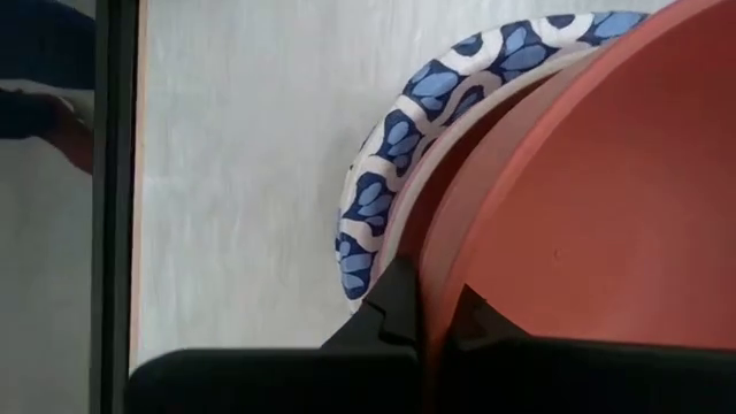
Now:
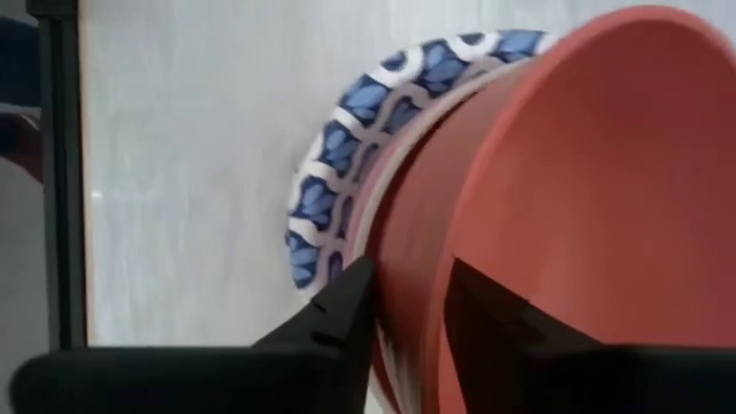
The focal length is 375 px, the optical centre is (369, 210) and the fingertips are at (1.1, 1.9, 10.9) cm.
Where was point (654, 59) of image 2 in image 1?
out of view
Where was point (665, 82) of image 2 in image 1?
out of view
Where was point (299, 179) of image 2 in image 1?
[355, 177]
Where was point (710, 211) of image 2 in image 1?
out of view
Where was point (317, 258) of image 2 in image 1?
[371, 264]
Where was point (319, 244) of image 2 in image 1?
[373, 248]
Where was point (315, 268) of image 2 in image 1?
[369, 275]
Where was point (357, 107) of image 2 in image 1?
[424, 96]
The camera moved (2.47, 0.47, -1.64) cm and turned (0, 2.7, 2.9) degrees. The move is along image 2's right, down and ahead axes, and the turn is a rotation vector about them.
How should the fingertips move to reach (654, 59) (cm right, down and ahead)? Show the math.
Match in image 1: out of view, so can't triangulate
Estimated depth ≈ 10.7 cm
Right of the camera ≈ 8.3 cm
Down from the camera ≈ -4.4 cm
From the fingertips = (right, down, depth) - fingertips = (8.3, -4.4, 10.7) - (1.1, 1.9, 10.9) = (7.2, -6.3, -0.2) cm
Is that point where the fingertips would close? no
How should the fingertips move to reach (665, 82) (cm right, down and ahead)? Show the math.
Match in image 1: out of view, so can't triangulate
Estimated depth ≈ 11.4 cm
Right of the camera = (x - centre x) × depth / focal length = (665 - 369) × 11.4 / 375 = 9.0 cm
Down from the camera = (y - centre y) × depth / focal length = (82 - 210) × 11.4 / 375 = -3.9 cm
From the fingertips = (right, down, depth) - fingertips = (9.0, -3.9, 11.4) - (1.1, 1.9, 10.9) = (7.9, -5.8, 0.5) cm
Is that point where the fingertips would close? no
